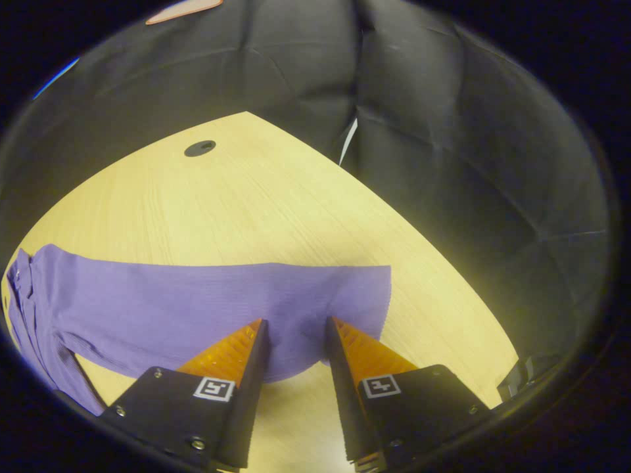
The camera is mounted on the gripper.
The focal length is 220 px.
1. I'm wondering how far the surface at x=284, y=181 is from the surface at x=473, y=266. Use inches. No need to be exact. Write numbers in words.
Twenty inches
2. Tell me the depth offset from the surface at x=140, y=217 to the surface at x=440, y=186. Use inches. No need to be exact. Write numbers in words.
Ten inches
3. what depth is the surface at x=386, y=106 at
Use inches. No need to be exact. Write numbers in words.
Sixteen inches
4. What depth would a depth sensor at the camera report for the surface at x=451, y=143, in inches? No need to be exact. Write numbers in words.
Fourteen inches
5. Say whether the surface at x=284, y=181 sits closer to the lens than the surface at x=196, y=116 does. Answer yes or no.
Yes
